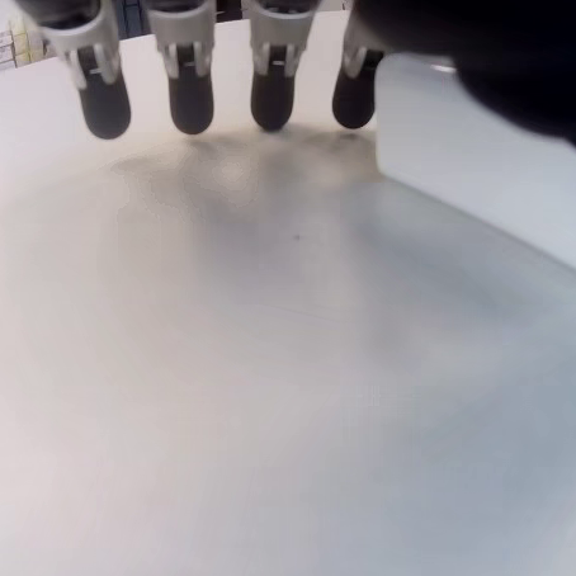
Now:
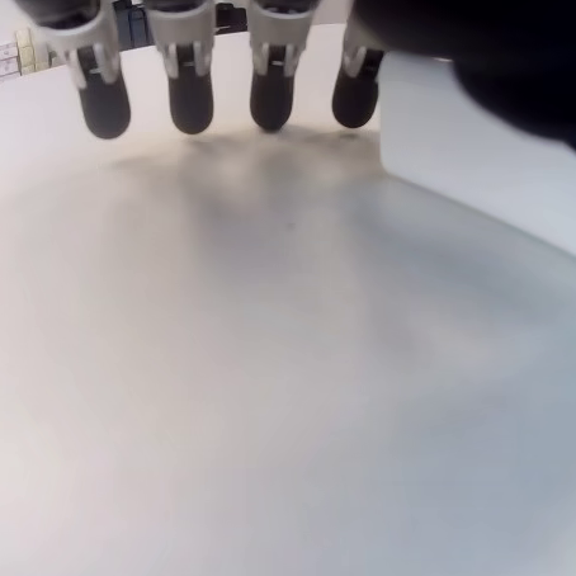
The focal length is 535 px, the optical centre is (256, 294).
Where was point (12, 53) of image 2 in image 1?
[6, 42]
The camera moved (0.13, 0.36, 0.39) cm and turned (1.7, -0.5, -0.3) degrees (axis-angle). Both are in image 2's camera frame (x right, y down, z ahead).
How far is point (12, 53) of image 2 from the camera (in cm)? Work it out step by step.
Match in image 1: (6, 42)
Lens distortion: too large to triangulate
Depth by eye ≈ 442.4 cm
